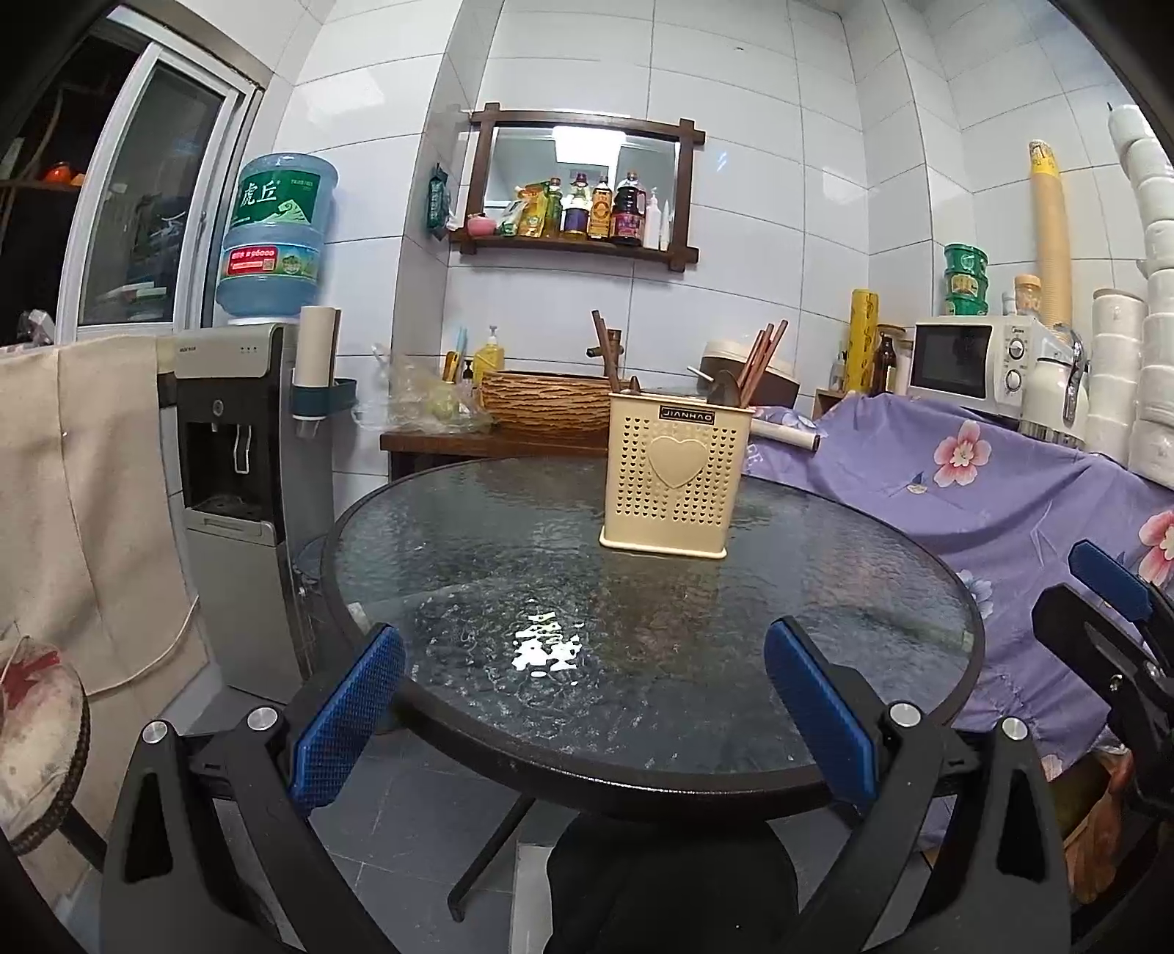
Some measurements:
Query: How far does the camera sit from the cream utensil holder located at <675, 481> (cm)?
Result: Approximately 43.4 centimeters
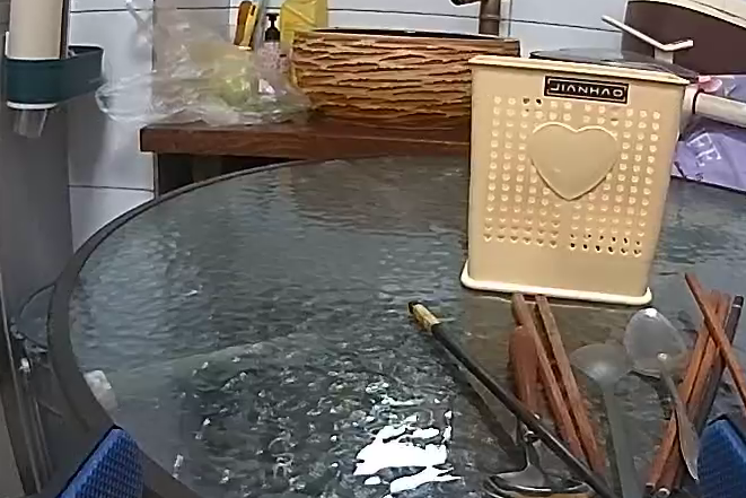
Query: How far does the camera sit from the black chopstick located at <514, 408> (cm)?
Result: Approximately 32.4 centimeters
